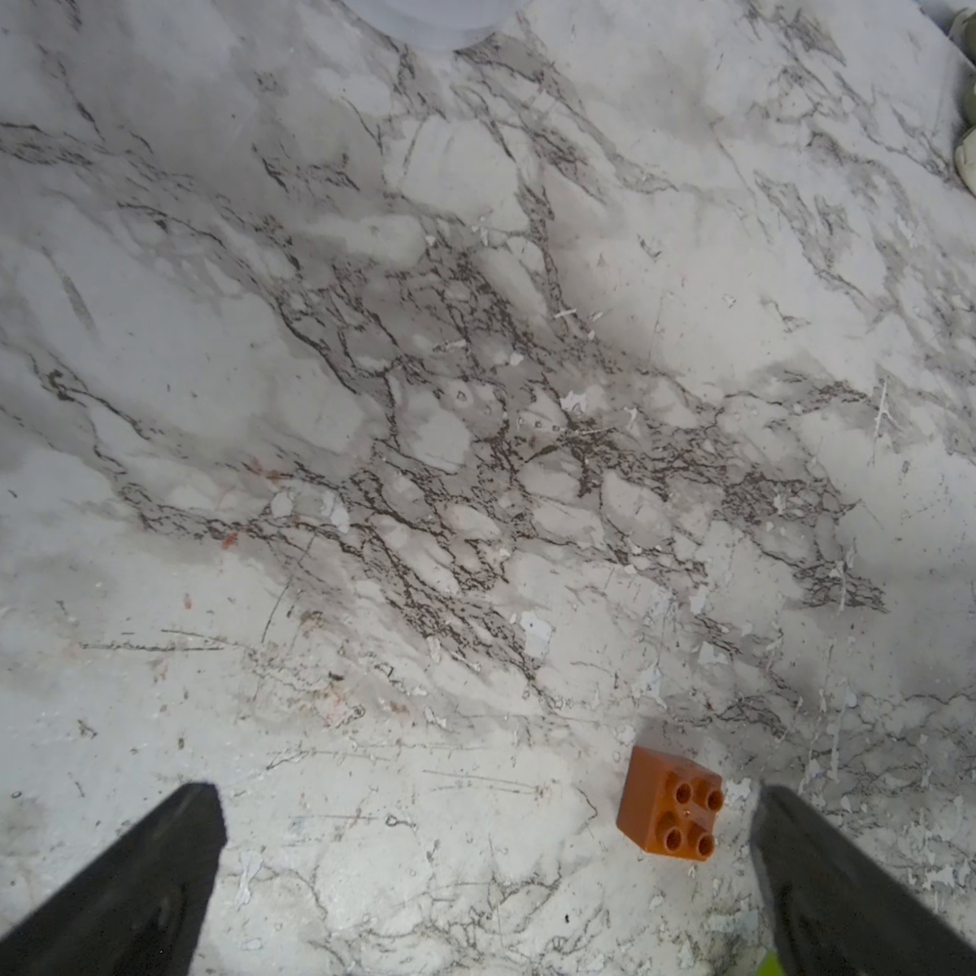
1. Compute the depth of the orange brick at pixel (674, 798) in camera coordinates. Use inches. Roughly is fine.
It's roughly 8 inches from the lens.
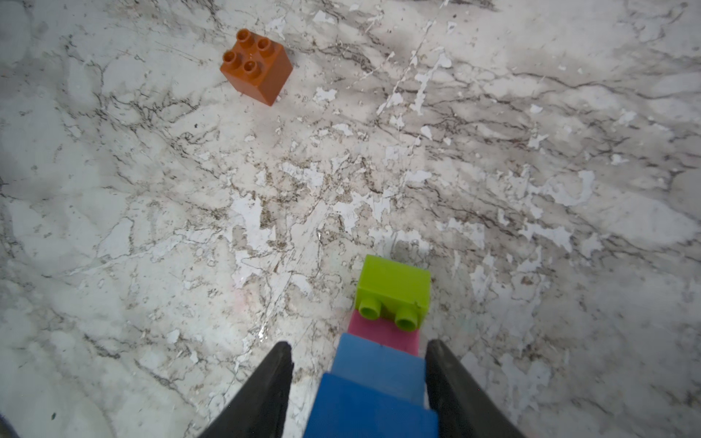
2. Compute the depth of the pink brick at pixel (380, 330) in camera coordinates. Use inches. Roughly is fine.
It's roughly 4 inches from the lens.
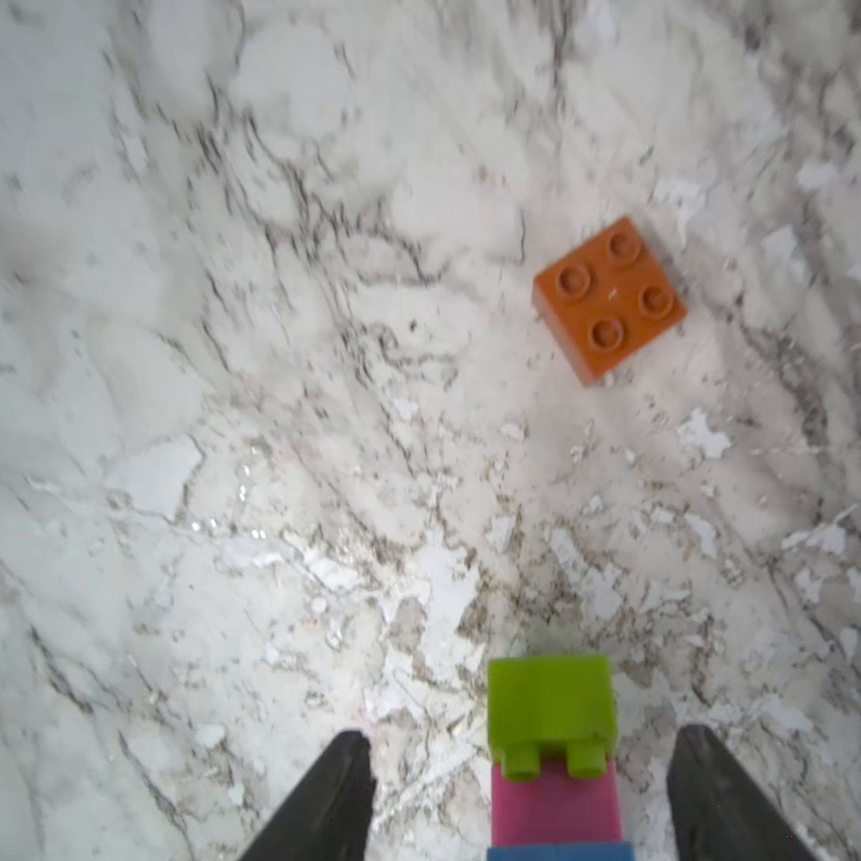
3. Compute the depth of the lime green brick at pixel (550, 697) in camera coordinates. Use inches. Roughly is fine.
It's roughly 5 inches from the lens.
